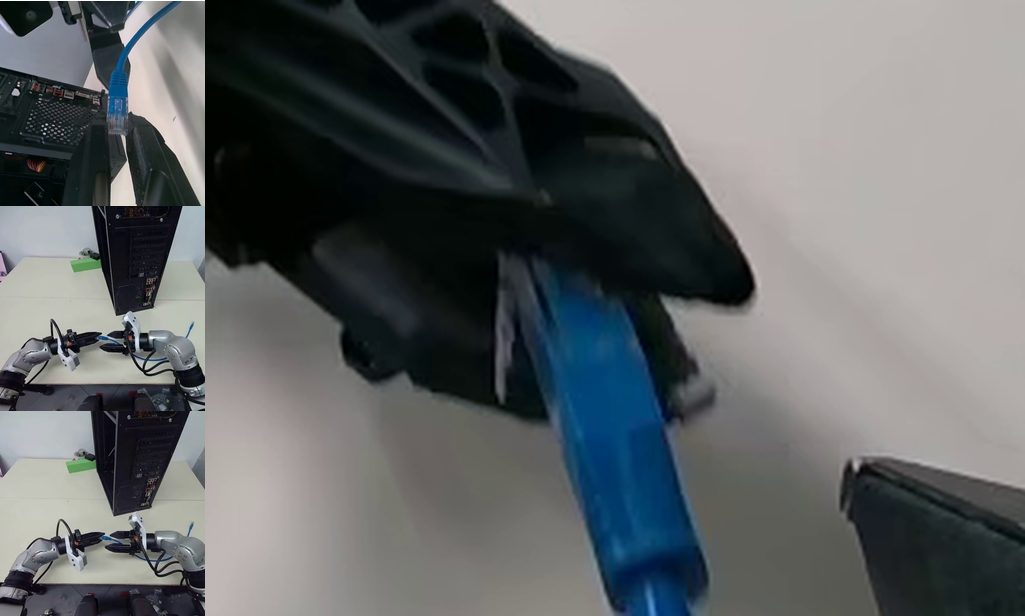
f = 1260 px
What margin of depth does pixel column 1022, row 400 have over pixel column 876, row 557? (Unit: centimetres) About 10.3 centimeters
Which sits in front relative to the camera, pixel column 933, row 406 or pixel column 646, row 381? Pixel column 646, row 381
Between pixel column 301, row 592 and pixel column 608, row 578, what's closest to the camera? Pixel column 608, row 578
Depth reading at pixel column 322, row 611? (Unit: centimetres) About 21.9 centimeters
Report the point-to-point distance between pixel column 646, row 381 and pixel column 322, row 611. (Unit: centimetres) About 11.7 centimeters
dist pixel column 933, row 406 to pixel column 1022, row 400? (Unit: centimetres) About 1.3 centimeters
